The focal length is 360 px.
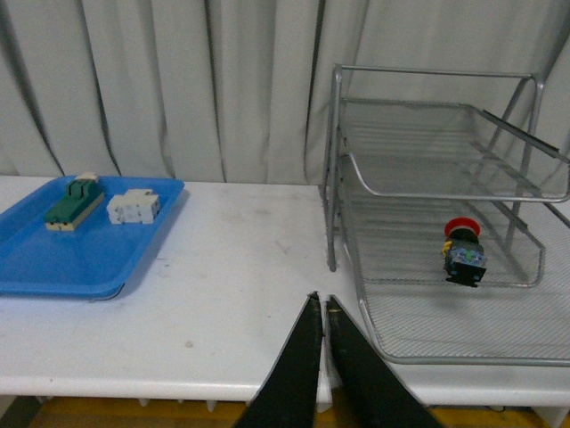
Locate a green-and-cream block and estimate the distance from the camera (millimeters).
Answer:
(75, 202), 608 millimeters

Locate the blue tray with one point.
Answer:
[98,254]

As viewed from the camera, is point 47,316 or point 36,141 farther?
point 36,141

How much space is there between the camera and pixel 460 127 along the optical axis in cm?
65.9

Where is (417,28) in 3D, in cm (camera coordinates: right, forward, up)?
(21.7, 57.7, 31.3)

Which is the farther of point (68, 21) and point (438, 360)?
point (68, 21)

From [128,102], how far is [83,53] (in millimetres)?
102

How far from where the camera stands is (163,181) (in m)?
0.695

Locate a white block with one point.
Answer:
(134, 206)

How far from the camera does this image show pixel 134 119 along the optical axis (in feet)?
2.169

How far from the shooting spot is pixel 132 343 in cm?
39.4

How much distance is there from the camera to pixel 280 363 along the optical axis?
0.234 ft

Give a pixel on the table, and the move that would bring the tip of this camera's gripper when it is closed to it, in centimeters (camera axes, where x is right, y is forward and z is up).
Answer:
(240, 295), offset (-6.7, 36.5, -7.8)

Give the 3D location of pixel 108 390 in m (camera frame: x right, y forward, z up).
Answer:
(-0.173, 0.346, -0.167)

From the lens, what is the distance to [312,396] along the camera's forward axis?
0.211 ft

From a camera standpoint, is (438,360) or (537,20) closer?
(438,360)

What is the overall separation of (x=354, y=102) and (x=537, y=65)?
321mm

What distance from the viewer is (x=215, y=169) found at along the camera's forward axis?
0.722 metres

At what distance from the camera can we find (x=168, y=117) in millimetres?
657

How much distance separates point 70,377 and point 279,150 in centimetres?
49.1
